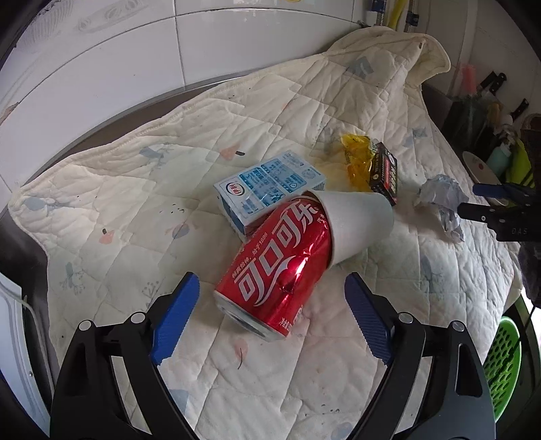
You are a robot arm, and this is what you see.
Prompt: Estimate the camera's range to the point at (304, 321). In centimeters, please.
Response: 17.1

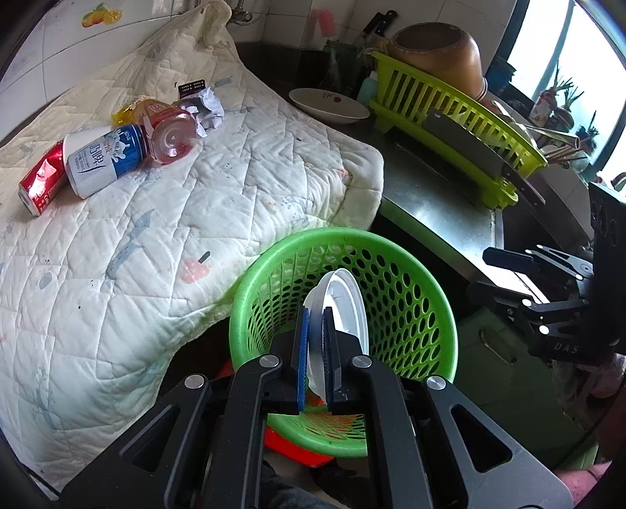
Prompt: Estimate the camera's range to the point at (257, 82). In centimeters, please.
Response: 41.9

